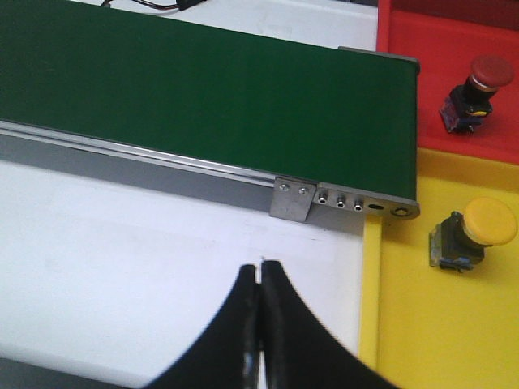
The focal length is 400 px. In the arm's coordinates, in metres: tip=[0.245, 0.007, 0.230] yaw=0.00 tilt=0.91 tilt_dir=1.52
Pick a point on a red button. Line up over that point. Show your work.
Red button: pixel (492, 70)
Going straight down, the gripper lands at: (251, 379)
Offset right in the picture ≈ 0.220 m
Offset up in the picture ≈ 0.245 m
Picture right, in the arm's axes = (cos(yaw), sin(yaw)) = (cos(0.00), sin(0.00)) = (1.000, 0.000)
Picture up, in the arm's axes = (-sin(yaw), cos(yaw)) = (0.000, 1.000)
Move = offset right × picture right + offset up × picture up = 0.220 × (1.000, 0.000) + 0.245 × (0.000, 1.000) = (0.220, 0.245) m
New position = tip + move = (0.245, 0.007) + (0.220, 0.245) = (0.465, 0.252) m
Length of the move = √(0.220² + 0.245²) = 0.329 m
Lined up before moving (within 0.02 m)? 0.329 ≥ 0.02, so no
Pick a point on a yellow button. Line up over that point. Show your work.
Yellow button: pixel (491, 223)
Going straight down, the gripper lands at: (251, 379)
Offset right in the picture ≈ 0.174 m
Offset up in the picture ≈ 0.094 m
Picture right, in the arm's axes = (cos(yaw), sin(yaw)) = (cos(0.00), sin(0.00)) = (1.000, 0.000)
Picture up, in the arm's axes = (-sin(yaw), cos(yaw)) = (0.000, 1.000)
Move = offset right × picture right + offset up × picture up = 0.174 × (1.000, 0.000) + 0.094 × (0.000, 1.000) = (0.174, 0.094) m
New position = tip + move = (0.245, 0.007) + (0.174, 0.094) = (0.419, 0.101) m
Length of the move = √(0.174² + 0.094²) = 0.198 m
Lined up before moving (within 0.02 m)? 0.198 ≥ 0.02, so no
